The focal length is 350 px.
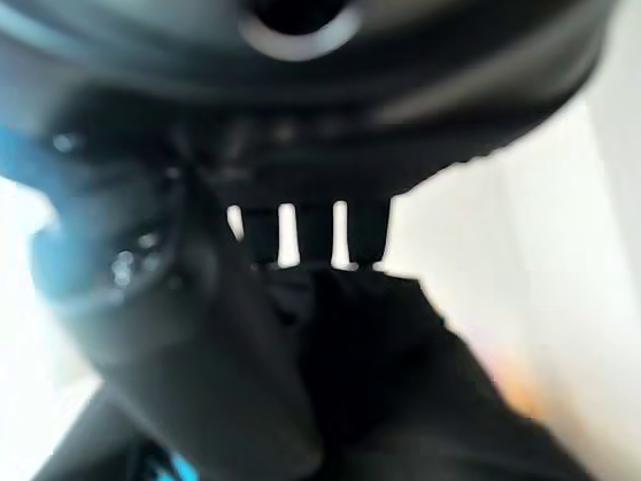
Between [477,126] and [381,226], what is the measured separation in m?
0.07

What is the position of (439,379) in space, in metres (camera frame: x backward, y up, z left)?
(-0.076, -0.031, -0.026)

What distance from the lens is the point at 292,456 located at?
0.216 ft

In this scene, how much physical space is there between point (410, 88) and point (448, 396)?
0.06m

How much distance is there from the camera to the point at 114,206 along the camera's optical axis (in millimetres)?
49

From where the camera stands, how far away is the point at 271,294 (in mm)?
98

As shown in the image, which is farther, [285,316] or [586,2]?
[285,316]

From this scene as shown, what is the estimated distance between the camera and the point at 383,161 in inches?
2.74

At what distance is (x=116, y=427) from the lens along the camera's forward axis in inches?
2.65

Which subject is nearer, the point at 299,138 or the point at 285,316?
the point at 299,138

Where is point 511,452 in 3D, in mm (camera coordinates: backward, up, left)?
(-62, -39, -35)

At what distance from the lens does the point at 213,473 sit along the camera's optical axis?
0.06 metres

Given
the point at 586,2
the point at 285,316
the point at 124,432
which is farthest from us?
the point at 285,316

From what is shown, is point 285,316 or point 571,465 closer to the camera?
point 571,465

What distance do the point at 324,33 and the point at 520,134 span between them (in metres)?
0.04

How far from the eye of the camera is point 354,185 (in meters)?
0.08

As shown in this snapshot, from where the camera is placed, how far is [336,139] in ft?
0.20

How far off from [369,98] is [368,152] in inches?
0.47

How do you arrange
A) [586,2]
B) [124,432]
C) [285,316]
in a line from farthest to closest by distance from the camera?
[285,316] → [124,432] → [586,2]

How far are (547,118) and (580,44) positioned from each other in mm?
17

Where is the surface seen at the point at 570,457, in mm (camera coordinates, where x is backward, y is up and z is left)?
(-63, -40, -46)

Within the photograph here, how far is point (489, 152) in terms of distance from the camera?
72 mm
